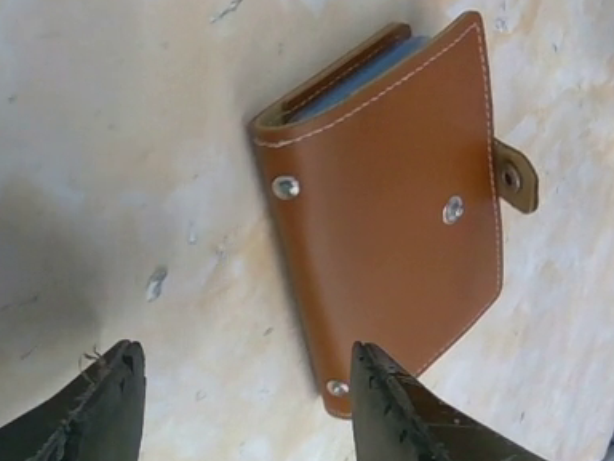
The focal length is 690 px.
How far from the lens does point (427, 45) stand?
0.19 meters

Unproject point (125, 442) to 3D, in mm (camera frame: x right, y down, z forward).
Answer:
(-32, 37, 118)

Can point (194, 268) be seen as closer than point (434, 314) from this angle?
Yes

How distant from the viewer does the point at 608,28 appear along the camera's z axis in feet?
1.16

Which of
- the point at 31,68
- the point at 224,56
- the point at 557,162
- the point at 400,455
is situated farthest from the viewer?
the point at 557,162

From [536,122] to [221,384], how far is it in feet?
0.66

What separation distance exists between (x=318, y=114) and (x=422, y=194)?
48 millimetres

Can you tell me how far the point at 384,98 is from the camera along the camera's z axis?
0.18 m

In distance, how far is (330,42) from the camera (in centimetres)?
18.9

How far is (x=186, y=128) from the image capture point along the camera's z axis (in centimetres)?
15.6

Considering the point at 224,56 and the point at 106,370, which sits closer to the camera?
the point at 106,370

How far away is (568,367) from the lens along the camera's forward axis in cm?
46.7

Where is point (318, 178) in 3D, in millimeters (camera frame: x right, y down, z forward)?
(2, -13, 173)

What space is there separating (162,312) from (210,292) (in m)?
0.02

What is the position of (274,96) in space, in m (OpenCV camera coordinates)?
(-0.009, -0.034, 0.178)

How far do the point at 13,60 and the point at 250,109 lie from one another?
6.4 cm

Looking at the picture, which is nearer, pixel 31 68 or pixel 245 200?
pixel 31 68

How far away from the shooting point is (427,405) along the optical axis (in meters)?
0.11

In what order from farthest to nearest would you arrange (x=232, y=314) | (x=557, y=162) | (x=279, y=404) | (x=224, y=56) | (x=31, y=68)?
(x=557, y=162)
(x=279, y=404)
(x=232, y=314)
(x=224, y=56)
(x=31, y=68)

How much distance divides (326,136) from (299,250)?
0.105 feet

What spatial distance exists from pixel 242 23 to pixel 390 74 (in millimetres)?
41

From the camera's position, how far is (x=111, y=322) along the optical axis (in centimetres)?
15.2

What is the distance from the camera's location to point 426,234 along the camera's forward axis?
0.687 ft
